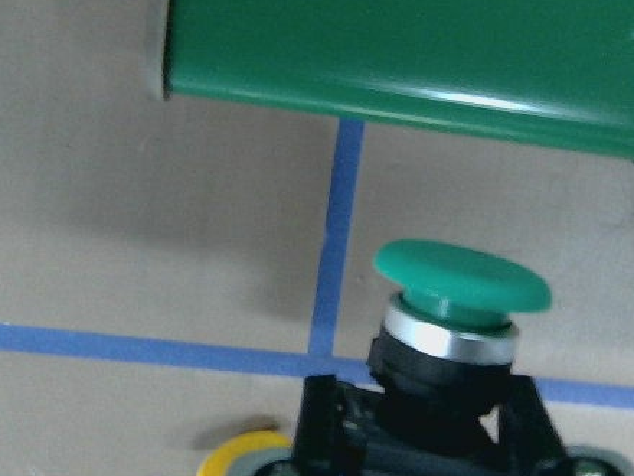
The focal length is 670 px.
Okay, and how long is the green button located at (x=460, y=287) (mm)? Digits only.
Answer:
41
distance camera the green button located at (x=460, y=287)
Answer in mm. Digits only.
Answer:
146
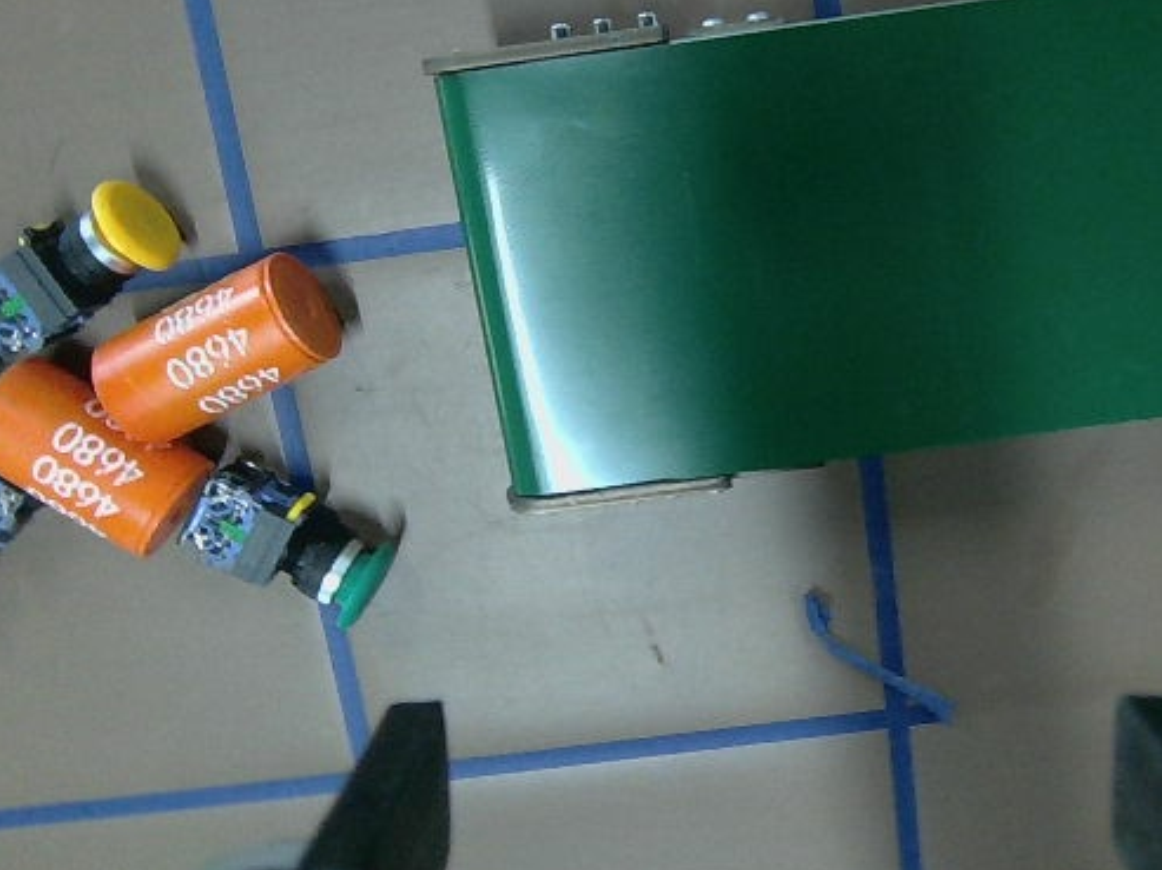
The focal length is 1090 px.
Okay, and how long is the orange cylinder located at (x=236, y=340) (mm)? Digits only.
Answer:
88
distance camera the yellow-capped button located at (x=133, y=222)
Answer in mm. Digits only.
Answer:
407
